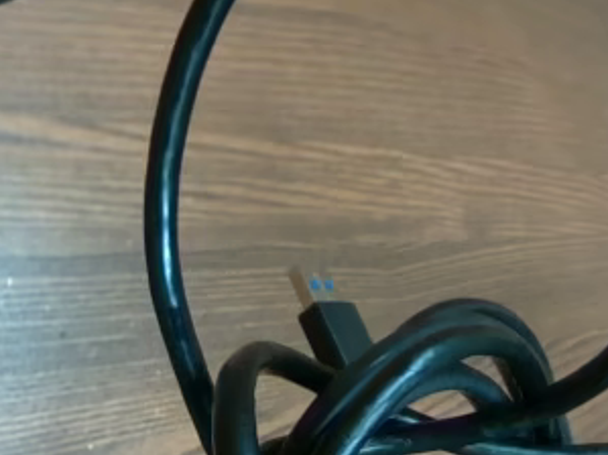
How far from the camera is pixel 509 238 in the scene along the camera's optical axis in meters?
0.572

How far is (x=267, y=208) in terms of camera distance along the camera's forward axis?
40.1cm

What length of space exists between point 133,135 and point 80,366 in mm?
132

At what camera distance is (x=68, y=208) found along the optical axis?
0.316 meters

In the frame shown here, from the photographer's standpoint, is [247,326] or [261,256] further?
[261,256]

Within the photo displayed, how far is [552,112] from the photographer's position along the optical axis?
72.2 cm

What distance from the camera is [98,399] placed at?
0.948 feet

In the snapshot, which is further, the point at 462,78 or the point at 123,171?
the point at 462,78

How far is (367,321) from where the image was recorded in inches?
16.56

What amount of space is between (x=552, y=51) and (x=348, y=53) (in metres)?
0.371

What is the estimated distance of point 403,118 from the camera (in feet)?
1.750

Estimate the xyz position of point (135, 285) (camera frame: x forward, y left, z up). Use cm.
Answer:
(32.4, 8.4, -2.9)

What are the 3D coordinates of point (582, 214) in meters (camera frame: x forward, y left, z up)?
(0.682, -0.281, 0.012)

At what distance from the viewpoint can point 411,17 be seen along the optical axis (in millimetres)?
601

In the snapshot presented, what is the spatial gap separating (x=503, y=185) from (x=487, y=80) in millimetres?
116

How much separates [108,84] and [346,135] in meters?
0.181

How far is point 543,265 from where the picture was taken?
594 millimetres

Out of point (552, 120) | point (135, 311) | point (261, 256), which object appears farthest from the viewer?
point (552, 120)

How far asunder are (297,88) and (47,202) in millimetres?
209

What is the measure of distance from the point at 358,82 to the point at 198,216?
205mm

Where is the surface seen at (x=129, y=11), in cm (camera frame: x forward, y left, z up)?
(38.9, 10.2, 12.5)

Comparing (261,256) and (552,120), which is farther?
(552,120)

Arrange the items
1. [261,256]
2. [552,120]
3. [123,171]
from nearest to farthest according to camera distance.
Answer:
[123,171], [261,256], [552,120]
